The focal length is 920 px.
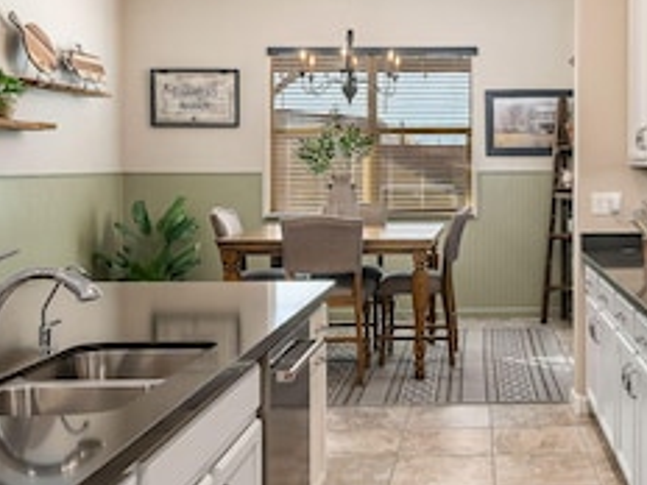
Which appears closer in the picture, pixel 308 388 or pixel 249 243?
pixel 308 388

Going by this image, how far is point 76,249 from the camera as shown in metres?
7.25

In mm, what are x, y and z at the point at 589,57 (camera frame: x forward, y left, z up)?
(4353, -1315, 921)

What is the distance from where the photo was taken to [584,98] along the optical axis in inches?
173

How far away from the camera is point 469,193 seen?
24.7ft

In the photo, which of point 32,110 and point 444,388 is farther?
point 32,110

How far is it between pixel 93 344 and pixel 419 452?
2.19 metres

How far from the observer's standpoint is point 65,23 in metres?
6.93

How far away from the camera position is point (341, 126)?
7541 mm

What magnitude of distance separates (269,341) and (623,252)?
2.44m

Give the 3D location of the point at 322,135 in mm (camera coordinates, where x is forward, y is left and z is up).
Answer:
(7577, -16, 877)

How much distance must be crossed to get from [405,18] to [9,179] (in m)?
3.20

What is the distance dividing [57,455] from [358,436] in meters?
3.15

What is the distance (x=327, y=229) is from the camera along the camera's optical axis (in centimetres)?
554

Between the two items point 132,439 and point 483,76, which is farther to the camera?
point 483,76

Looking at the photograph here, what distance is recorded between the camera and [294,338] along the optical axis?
2814 millimetres

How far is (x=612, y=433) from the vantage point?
3.62 meters

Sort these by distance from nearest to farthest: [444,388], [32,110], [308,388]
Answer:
[308,388], [444,388], [32,110]

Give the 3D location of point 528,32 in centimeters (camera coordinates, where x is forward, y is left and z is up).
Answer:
(733, -169, 174)

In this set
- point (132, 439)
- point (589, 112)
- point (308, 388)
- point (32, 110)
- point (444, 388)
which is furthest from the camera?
point (32, 110)

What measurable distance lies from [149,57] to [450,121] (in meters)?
2.52

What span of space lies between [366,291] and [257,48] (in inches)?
110

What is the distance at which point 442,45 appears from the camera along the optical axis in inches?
294
